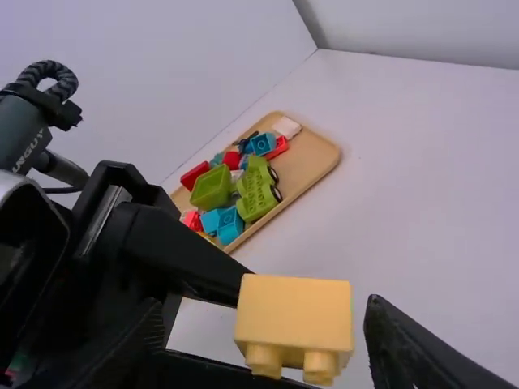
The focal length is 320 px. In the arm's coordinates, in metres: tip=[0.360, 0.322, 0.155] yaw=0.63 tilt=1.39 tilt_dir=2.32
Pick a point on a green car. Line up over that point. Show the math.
Green car: at (258, 194)
Where the gripper would land: (262, 314)
Error right in the picture: about -0.109 m
Error up in the picture: about 0.302 m
Picture right, in the arm's axes = (cos(yaw), sin(yaw)) = (cos(0.63), sin(0.63)) = (0.808, 0.589)
Picture up, in the arm's axes = (-sin(yaw), cos(yaw)) = (-0.589, 0.808)
Move = error right * picture right + error up * picture up = -0.109 * (0.808, 0.589) + 0.302 * (-0.589, 0.808) = (-0.266, 0.180) m
New position = tip + move = (0.360, 0.322) + (-0.266, 0.180) = (0.094, 0.502) m
Distance to move = sqrt((-0.266)^2 + 0.180^2) = 0.321 m
Lined up before moving (within 0.02 m)? 0.321 >= 0.02, so no
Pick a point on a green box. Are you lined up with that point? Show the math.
Green box: at (212, 189)
Where the gripper would land: (262, 314)
Error right in the picture: about -0.182 m
Error up in the picture: about 0.347 m
Picture right, in the arm's axes = (cos(yaw), sin(yaw)) = (cos(0.63), sin(0.63)) = (0.808, 0.589)
Picture up, in the arm's axes = (-sin(yaw), cos(yaw)) = (-0.589, 0.808)
Move = error right * picture right + error up * picture up = -0.182 * (0.808, 0.589) + 0.347 * (-0.589, 0.808) = (-0.351, 0.173) m
New position = tip + move = (0.360, 0.322) + (-0.351, 0.173) = (0.009, 0.495) m
Distance to move = sqrt((-0.351)^2 + 0.173^2) = 0.391 m
Lined up (within 0.02 m)? 0.391 >= 0.02, so no
